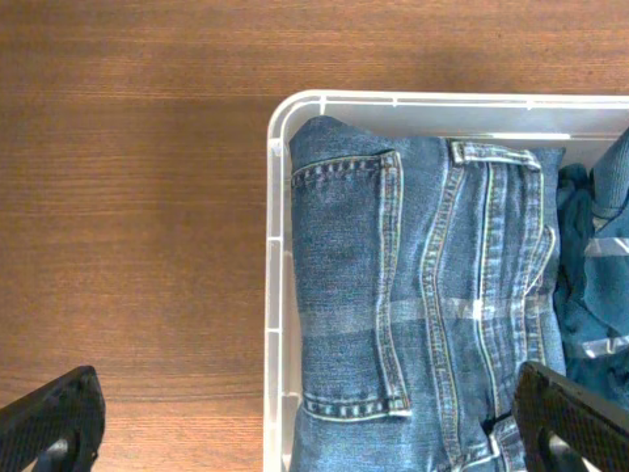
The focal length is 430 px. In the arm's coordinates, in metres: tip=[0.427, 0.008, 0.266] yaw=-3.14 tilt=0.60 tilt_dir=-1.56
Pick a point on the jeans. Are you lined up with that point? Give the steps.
Jeans: at (425, 224)
Where the gripper would land if lowered straight down: (311, 337)
Offset right in the image ~ 0.068 m
Offset up in the image ~ 0.066 m
Image right, in the arm's axes = (cos(yaw), sin(yaw)) = (cos(-3.14), sin(-3.14)) = (-1.000, -0.002)
Image up, in the arm's axes = (-sin(yaw), cos(yaw)) = (0.002, -1.000)
Move = offset right * image right + offset up * image up = 0.068 * (-1.000, -0.002) + 0.066 * (0.002, -1.000) = (-0.068, -0.066) m
Goal = tip + move = (0.427, 0.008) + (-0.068, -0.066) = (0.359, -0.058) m
Distance to move = sqrt((-0.068)**2 + (-0.066)**2) = 0.095 m
Lined up (within 0.02 m)? 0.095 >= 0.02, so no
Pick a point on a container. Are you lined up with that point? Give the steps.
Container: at (577, 122)
Where the gripper would land if lowered straight down: (311, 337)
Offset right in the image ~ 0.170 m
Offset up in the image ~ 0.135 m
Image right, in the arm's axes = (cos(yaw), sin(yaw)) = (cos(-3.14), sin(-3.14)) = (-1.000, -0.002)
Image up, in the arm's axes = (-sin(yaw), cos(yaw)) = (0.002, -1.000)
Move = offset right * image right + offset up * image up = 0.170 * (-1.000, -0.002) + 0.135 * (0.002, -1.000) = (-0.170, -0.135) m
Goal = tip + move = (0.427, 0.008) + (-0.170, -0.135) = (0.257, -0.127) m
Distance to move = sqrt((-0.170)**2 + (-0.135)**2) = 0.217 m
Lined up (within 0.02 m)? 0.217 >= 0.02, so no
